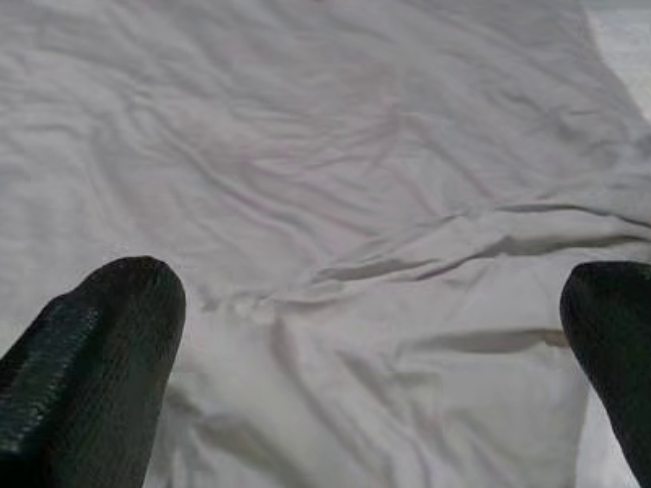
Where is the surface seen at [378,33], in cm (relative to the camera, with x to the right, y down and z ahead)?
(7.7, -30.7, 95.6)

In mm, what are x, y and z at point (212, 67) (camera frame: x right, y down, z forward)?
(-147, -230, 857)

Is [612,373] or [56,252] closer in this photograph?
[612,373]

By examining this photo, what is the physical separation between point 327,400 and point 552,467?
146 mm

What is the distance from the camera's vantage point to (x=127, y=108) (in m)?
0.766

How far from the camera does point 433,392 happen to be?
0.412 metres

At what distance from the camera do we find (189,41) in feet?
2.978

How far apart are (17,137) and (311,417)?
1.645ft

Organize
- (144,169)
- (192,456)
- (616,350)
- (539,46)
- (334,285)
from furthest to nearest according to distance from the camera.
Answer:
(539,46) > (144,169) > (334,285) > (192,456) > (616,350)

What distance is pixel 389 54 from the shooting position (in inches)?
35.53

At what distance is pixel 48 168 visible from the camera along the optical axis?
0.666 metres

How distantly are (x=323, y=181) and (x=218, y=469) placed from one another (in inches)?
13.91

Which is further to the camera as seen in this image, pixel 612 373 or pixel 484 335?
pixel 484 335

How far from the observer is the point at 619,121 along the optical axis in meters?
0.690

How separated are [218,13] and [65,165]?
1.377ft

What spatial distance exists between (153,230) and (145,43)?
0.407 m

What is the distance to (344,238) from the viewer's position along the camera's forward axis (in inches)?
22.85

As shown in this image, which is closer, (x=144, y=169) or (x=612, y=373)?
(x=612, y=373)

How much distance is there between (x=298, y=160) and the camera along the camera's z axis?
0.698 metres

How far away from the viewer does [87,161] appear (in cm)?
67.9

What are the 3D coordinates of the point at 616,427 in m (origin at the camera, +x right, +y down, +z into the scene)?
(0.041, 0.026, 0.091)

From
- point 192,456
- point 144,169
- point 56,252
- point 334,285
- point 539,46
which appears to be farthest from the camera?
point 539,46

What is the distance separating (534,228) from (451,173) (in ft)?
0.534
